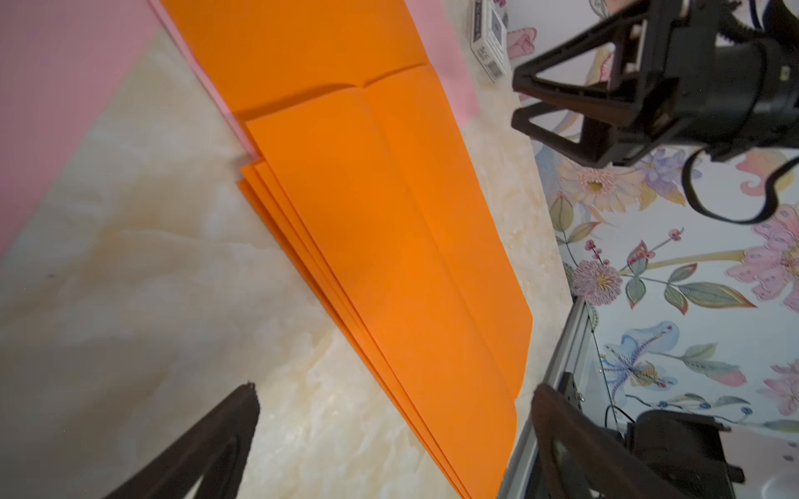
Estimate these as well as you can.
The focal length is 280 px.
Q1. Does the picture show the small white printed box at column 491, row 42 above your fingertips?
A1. yes

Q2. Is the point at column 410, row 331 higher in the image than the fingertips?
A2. yes

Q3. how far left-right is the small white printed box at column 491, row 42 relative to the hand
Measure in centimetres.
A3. right: 12.5 cm

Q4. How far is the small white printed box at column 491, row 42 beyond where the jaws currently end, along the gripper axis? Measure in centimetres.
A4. 37.2 cm

